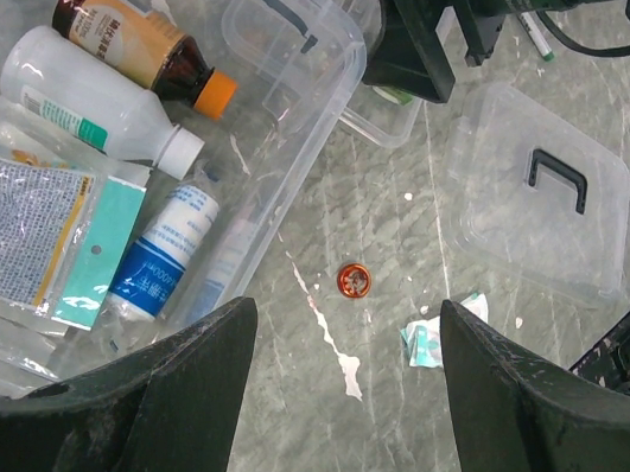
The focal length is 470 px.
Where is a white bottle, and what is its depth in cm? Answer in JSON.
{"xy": [51, 77], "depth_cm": 23.9}
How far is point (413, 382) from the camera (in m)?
0.37
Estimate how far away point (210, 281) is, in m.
0.30
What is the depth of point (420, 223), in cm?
39.1
